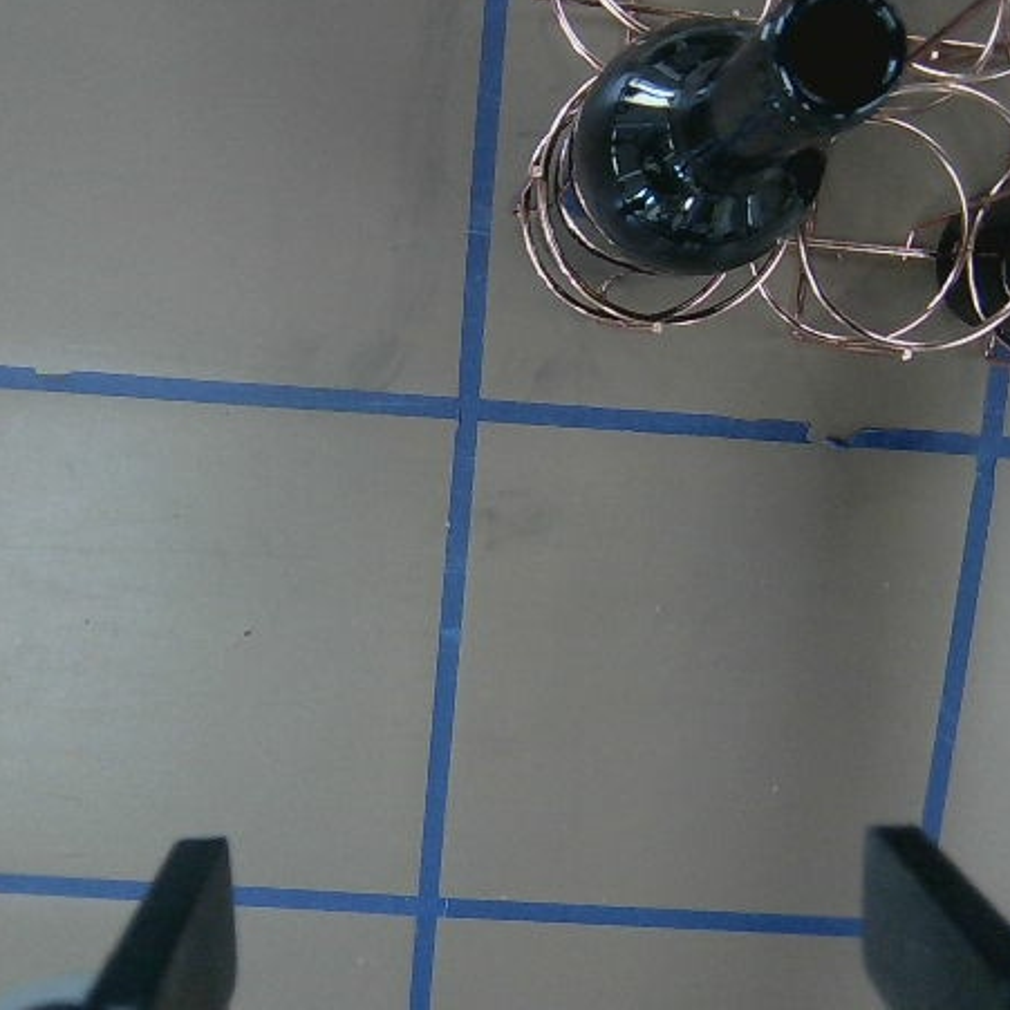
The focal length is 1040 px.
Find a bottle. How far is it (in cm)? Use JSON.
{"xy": [706, 131], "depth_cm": 25.1}
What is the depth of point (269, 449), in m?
0.46
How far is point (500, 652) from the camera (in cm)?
47.7
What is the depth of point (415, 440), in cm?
46.2
